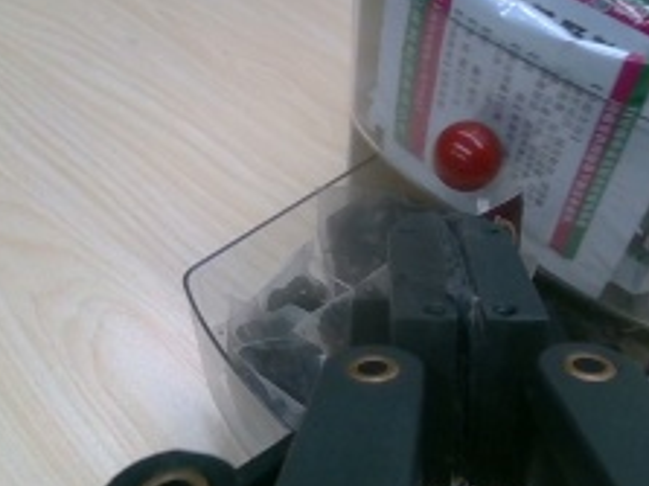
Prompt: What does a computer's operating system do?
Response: It manages the computer's hardware and lets other programs run on it.

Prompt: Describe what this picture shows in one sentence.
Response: A dark gripper reaches into the open front of a clear plastic container holding small clear packets with dark contents, on a light wood-grain surface, with a round red knob and a printed label above.

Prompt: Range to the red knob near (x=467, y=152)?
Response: roughly 148 millimeters

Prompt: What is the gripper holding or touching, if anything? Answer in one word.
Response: Packet

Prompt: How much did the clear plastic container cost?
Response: I can't tell its price from the photo.

